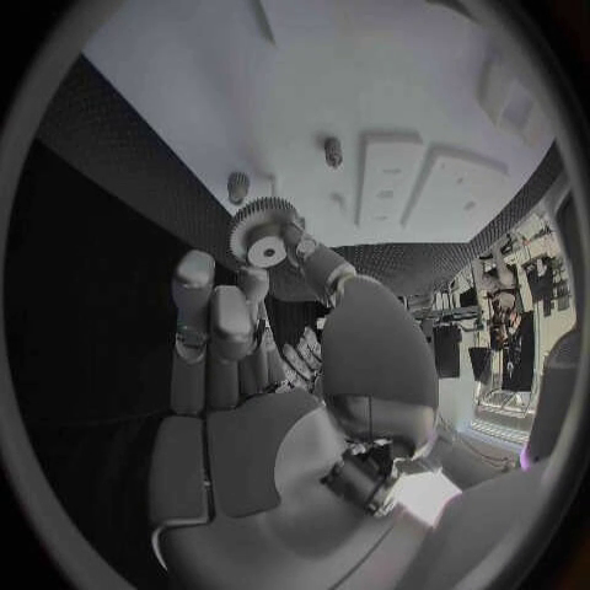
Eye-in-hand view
If I'm looking through this camera, how far away is point (370,166) (cm)? Digits only.

11.9

Using depth, how far is point (293,159) from point (365,255) (cm)? Digits only.

22.0

Length of the straight line joining point (430,280) and point (397,135) (cm)? Digits only.

44.6

Depth estimate for point (293,159), please. (in cm) Digits only.

12.9

distance from camera to point (398,242) (cm)? Digits only.

23.8

How far away does point (407,155) sit from the point where this was shot (cm)? Digits only.

9.9

